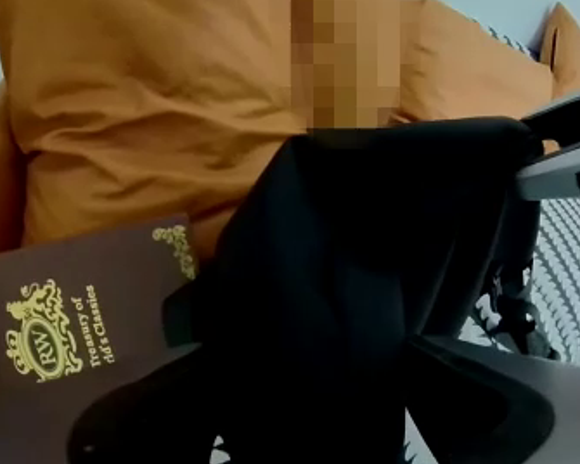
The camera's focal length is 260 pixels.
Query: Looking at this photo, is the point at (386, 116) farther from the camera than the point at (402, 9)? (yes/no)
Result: Yes
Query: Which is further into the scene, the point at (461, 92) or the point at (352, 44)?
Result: The point at (461, 92)
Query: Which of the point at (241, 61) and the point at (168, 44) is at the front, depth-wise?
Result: The point at (168, 44)
